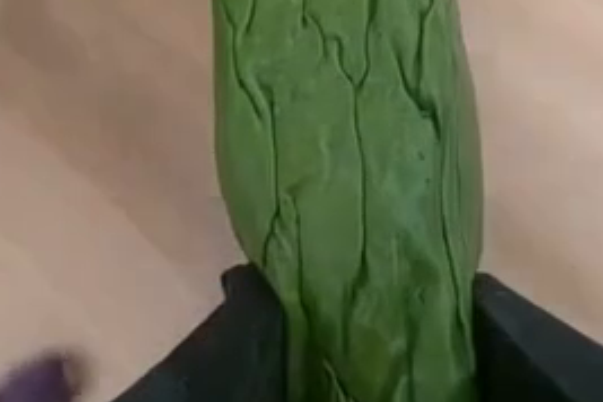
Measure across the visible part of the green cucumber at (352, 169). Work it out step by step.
Real span ~ 3.7 cm
Opposite edges: (219, 177), (480, 162)
Span in pixels = sqrt((480 - 219)**2 + (177 - 162)**2) = 261 px
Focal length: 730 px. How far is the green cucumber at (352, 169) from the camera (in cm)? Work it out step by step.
Depth = focal length * real span / span in pixels = 730 * 3.7 / 261 = 10.3 cm
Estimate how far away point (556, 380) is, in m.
0.07
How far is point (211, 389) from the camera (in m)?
0.07
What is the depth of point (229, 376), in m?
0.07
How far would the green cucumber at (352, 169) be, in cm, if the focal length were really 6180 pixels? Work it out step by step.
Depth = focal length * real span / span in pixels = 6180 * 3.7 / 261 = 87.6 cm
